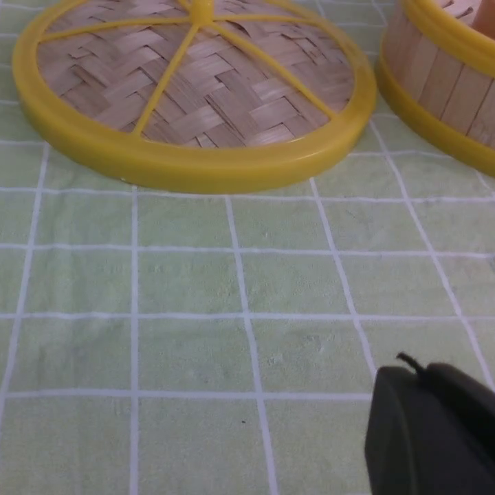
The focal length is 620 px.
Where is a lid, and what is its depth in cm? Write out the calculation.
Position in the image: (254, 86)
Edges: (40, 73), (353, 73)
Apparent span = 353 − 40 = 313 px
True span ≈ 18.5 cm
Distance = focal length × true span ÷ apparent span = 620 × 18.5 ÷ 313 = 36.6 cm
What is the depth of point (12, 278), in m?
0.273
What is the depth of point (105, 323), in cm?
26.0
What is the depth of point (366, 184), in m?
0.336
